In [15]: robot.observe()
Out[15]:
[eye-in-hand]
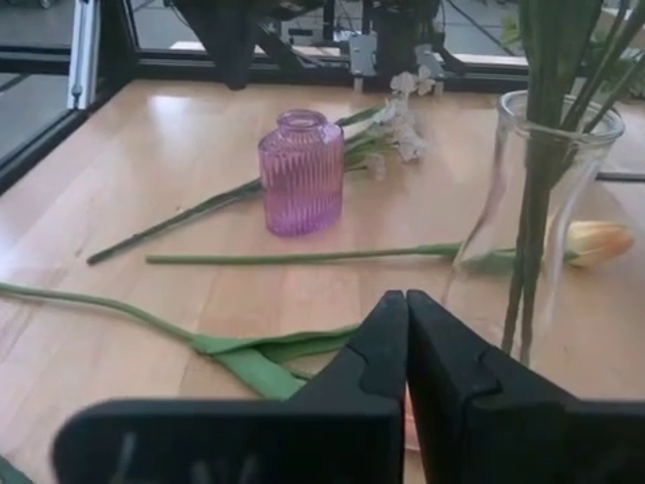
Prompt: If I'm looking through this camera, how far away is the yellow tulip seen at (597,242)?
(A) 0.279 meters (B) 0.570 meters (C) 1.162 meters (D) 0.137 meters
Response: A

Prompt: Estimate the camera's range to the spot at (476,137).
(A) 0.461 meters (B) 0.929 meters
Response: A

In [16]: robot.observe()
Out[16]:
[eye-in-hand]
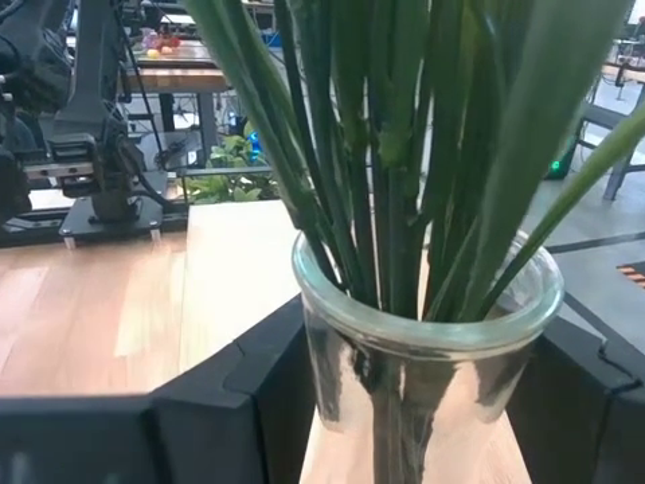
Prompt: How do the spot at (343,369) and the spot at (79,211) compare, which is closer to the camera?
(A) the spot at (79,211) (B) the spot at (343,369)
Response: B

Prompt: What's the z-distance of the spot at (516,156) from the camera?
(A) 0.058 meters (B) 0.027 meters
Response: A

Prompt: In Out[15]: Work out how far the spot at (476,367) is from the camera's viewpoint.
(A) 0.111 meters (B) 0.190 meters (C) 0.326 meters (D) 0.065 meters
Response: D

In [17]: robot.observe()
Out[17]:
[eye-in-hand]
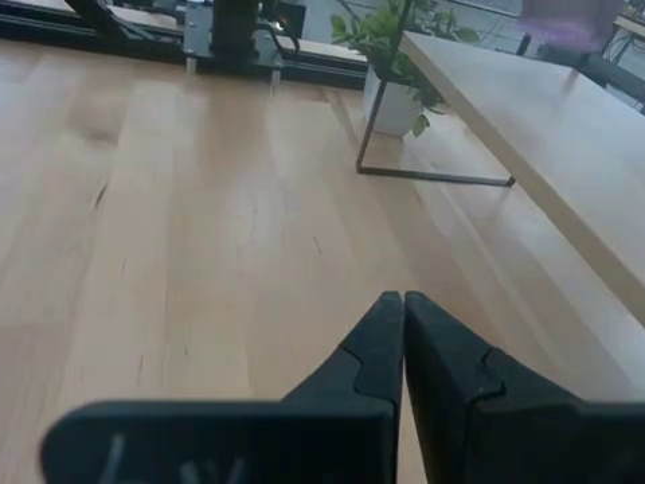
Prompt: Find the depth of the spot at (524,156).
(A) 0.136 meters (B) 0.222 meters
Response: B

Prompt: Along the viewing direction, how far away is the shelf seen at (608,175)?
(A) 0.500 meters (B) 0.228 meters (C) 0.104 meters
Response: B

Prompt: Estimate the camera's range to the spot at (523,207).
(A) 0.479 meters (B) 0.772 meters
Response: A

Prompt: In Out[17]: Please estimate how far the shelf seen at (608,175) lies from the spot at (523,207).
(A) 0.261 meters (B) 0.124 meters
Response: A

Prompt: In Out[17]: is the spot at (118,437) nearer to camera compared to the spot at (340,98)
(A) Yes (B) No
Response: A

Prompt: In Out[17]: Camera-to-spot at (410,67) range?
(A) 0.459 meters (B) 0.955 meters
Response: A

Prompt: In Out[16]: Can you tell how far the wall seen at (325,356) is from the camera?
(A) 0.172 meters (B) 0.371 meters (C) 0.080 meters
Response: C

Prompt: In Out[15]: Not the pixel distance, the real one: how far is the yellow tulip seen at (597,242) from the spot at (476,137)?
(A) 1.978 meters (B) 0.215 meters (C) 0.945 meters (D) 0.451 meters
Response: B

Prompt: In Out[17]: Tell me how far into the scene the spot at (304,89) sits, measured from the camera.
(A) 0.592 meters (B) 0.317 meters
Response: A

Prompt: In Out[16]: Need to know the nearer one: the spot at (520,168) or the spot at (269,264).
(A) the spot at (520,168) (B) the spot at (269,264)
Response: A

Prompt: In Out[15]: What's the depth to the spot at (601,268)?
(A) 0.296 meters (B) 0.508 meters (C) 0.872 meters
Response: A

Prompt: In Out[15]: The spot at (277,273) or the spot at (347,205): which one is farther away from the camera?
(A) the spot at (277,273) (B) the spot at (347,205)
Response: B

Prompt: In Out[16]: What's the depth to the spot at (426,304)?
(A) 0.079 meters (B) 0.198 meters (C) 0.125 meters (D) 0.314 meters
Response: A

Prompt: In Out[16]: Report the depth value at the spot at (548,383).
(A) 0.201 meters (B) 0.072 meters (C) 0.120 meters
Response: B

